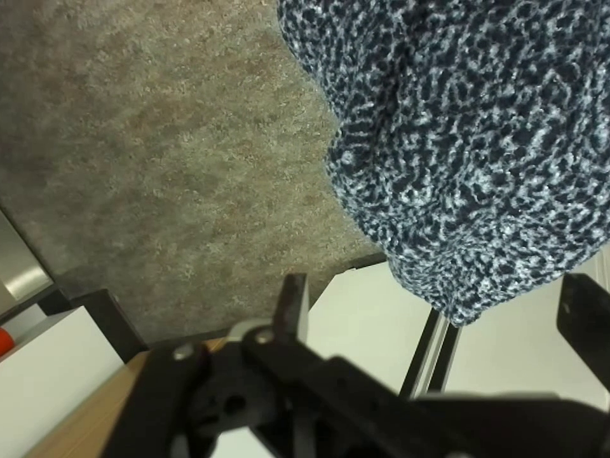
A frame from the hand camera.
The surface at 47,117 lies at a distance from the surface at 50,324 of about 1.14 meters.
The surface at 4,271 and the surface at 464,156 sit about 3.18 meters from each other.
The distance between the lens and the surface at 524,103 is 0.29 meters.
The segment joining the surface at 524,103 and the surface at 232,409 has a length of 0.27 meters.
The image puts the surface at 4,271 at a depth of 2.87 meters.
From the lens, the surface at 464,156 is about 0.32 meters away.
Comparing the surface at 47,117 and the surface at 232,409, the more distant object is the surface at 47,117.
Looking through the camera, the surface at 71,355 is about 2.61 meters away.
